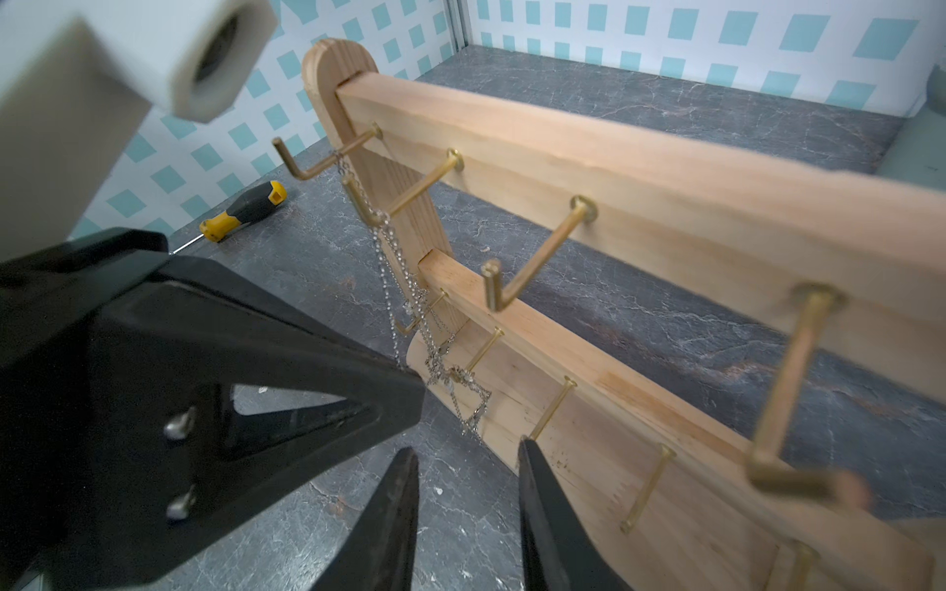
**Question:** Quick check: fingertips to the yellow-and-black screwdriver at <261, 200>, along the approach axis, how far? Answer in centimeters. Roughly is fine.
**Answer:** 35 cm or so.

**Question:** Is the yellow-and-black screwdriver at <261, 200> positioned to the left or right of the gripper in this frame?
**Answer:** Left, no doubt.

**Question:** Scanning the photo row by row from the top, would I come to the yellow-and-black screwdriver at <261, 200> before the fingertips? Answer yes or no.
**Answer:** Yes.

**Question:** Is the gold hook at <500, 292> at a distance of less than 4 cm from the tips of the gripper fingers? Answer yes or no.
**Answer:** No

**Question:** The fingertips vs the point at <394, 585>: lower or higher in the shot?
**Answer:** The fingertips are higher in the shot.

